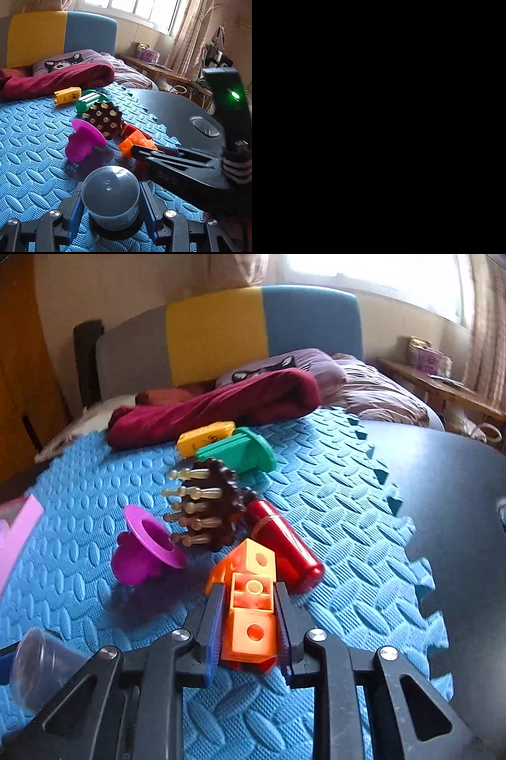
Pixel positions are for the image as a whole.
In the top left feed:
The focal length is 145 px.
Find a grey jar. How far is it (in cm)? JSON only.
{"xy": [110, 196], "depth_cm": 10.2}
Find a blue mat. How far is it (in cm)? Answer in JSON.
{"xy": [2, 152], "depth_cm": 17.1}
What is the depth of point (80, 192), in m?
0.10
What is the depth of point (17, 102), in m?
0.27
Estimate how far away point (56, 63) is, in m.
0.63
